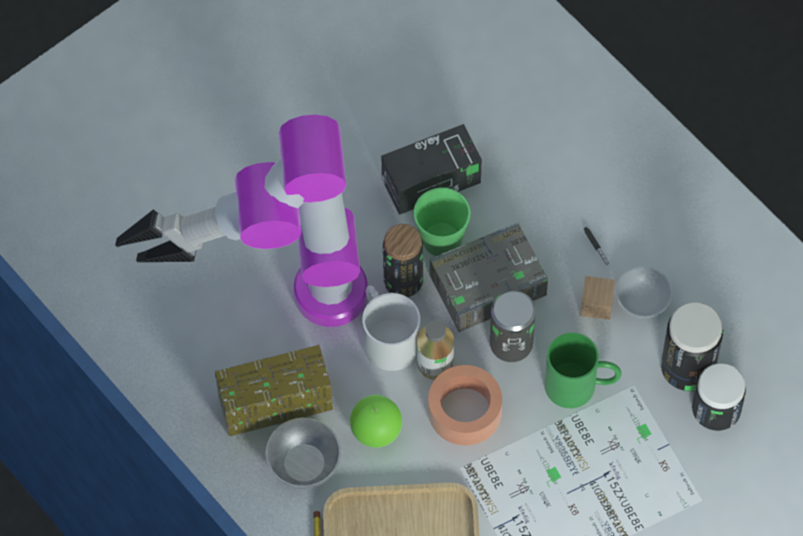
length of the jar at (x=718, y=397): 0.1 m
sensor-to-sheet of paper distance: 4.4 m
